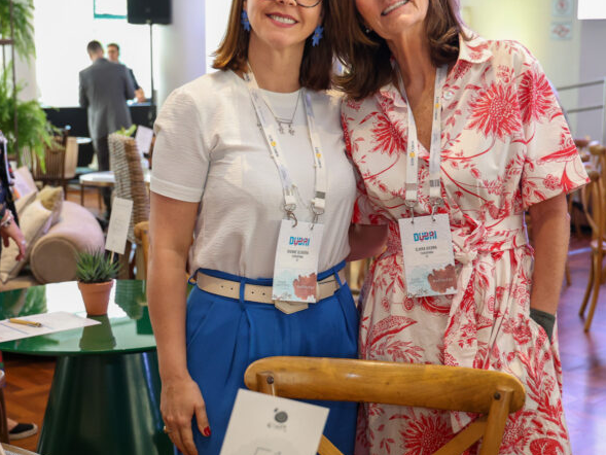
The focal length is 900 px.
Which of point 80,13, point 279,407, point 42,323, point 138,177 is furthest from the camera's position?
point 80,13

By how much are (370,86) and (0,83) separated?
205 inches

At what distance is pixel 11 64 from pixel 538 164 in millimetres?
5583

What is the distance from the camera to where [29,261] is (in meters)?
5.00

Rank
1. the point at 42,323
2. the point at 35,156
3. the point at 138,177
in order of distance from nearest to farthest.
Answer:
the point at 42,323 < the point at 138,177 < the point at 35,156

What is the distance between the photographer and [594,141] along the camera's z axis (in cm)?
900

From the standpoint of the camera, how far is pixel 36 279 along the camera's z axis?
4.96 m

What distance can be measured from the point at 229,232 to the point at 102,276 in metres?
1.16

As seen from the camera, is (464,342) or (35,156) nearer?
(464,342)

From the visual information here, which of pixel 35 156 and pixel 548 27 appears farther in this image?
pixel 548 27

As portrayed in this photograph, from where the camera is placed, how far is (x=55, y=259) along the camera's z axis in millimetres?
4903

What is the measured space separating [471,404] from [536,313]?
1.05 ft

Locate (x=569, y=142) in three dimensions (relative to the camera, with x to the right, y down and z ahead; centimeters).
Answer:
(51, -16, 174)

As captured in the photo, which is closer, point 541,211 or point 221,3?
point 541,211

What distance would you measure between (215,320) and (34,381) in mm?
2955

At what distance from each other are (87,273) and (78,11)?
37.8 ft

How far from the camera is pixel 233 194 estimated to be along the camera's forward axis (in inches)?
64.4

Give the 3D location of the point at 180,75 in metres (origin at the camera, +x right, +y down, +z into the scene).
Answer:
(-1.11, -1.37, 8.07)

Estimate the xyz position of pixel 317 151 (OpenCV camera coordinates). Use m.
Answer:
(0.03, -0.14, 1.72)

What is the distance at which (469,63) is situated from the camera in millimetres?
1727

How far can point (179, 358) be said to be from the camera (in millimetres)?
1653

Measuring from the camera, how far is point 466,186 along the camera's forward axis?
66.6 inches

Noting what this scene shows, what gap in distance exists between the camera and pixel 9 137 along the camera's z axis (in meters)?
6.36
